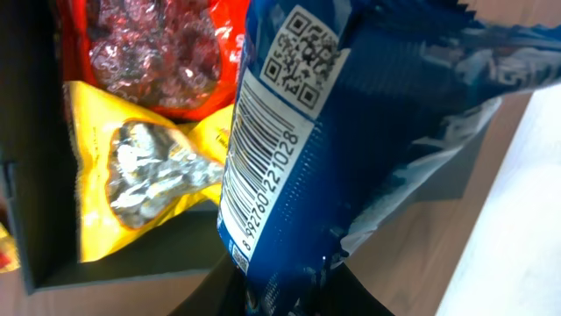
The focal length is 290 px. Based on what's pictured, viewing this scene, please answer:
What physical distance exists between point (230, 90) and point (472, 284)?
42.9 centimetres

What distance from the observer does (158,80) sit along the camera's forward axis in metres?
0.178

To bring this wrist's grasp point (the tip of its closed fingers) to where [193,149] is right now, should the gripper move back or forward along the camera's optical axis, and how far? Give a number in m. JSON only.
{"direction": "forward", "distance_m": 0.095}

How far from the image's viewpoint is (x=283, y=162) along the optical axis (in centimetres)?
6.4

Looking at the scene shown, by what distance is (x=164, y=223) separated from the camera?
0.708ft

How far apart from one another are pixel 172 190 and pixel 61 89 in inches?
3.43

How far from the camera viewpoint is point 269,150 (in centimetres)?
6.5

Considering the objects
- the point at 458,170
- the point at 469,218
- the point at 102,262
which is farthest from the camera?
the point at 469,218

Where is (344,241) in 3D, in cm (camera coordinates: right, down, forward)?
(1.5, 2.0, 6.5)

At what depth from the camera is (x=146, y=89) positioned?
0.588 ft

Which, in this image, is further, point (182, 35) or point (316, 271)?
point (182, 35)

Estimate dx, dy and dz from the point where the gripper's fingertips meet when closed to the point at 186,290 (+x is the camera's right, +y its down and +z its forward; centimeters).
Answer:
(-9.2, 10.1, 19.1)

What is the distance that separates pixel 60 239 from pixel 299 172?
7.29 inches

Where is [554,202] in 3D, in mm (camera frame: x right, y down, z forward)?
(311, 51, 317)

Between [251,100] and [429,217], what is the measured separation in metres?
0.365

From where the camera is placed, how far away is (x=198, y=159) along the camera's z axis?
19.1cm

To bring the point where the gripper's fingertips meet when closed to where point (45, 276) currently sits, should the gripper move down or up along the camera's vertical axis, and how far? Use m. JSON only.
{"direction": "down", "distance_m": 0.035}

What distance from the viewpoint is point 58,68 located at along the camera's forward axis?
0.164 meters

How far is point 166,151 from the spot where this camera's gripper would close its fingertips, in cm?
12.0

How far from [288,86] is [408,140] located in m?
0.026

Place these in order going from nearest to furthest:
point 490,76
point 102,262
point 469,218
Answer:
point 490,76, point 102,262, point 469,218

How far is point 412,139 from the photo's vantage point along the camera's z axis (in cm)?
5.3

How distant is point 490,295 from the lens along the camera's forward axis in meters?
0.373

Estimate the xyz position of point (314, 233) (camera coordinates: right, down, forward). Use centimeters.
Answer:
(0.8, 1.8, 6.5)

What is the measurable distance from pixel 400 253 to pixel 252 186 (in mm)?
360

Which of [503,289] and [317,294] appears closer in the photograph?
[317,294]

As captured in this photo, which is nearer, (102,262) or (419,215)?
(102,262)
